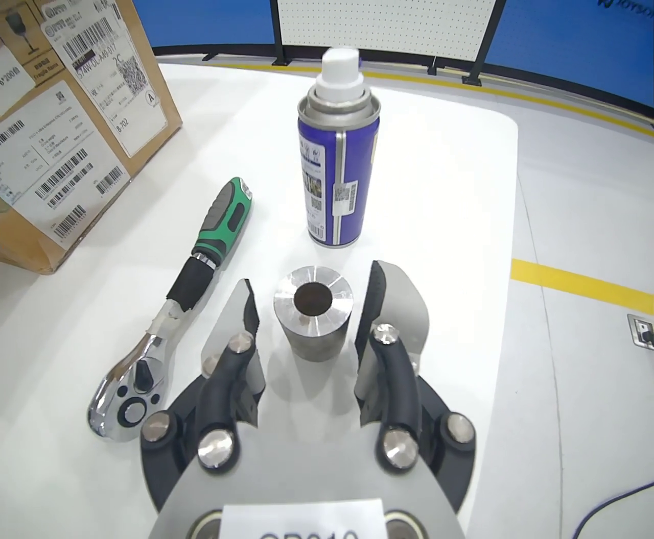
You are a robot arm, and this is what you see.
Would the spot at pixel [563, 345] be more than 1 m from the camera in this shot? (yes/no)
no

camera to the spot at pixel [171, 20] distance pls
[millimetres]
1924 mm

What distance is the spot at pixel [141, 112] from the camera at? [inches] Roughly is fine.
10 in

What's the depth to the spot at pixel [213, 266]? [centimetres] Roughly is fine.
18 cm

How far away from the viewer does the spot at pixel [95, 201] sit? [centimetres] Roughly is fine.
22 cm

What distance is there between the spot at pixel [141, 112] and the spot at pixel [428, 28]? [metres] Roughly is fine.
2.22 m

